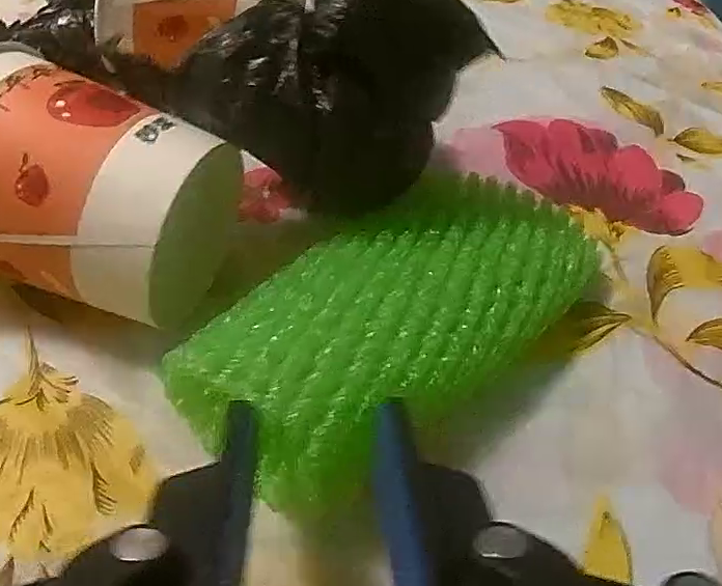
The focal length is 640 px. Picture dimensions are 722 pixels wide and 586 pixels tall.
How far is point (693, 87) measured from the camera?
30.4 cm

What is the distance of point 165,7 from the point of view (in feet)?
0.770

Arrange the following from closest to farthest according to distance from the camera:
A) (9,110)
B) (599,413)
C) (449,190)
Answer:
(9,110) < (599,413) < (449,190)

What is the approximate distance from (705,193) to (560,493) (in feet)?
0.515

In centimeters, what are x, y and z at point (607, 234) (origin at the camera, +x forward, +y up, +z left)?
(21.5, 2.0, -8.7)

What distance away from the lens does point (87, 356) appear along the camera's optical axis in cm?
16.8

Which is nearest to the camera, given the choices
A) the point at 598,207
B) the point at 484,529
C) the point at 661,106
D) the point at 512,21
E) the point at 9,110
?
the point at 484,529

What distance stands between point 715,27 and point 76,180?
0.426 metres

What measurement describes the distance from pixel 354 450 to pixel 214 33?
107mm

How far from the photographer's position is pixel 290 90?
0.143m

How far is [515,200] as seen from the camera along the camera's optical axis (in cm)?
18.8

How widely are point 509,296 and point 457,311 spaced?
1.7 cm

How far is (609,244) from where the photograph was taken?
21.1cm

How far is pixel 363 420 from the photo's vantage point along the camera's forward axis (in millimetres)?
128

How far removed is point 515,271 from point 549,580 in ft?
0.332

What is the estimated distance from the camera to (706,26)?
1.225 feet

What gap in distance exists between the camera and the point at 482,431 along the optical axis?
160mm

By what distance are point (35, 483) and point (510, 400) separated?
0.409ft

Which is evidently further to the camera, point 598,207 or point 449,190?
point 598,207

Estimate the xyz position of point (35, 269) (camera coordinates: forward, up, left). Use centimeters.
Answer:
(15.1, 0.6, 8.4)

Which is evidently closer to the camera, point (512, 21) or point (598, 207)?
point (598, 207)

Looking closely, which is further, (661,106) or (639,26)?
(639,26)

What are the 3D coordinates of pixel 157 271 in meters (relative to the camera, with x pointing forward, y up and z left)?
(0.147, 0.005, 0.048)
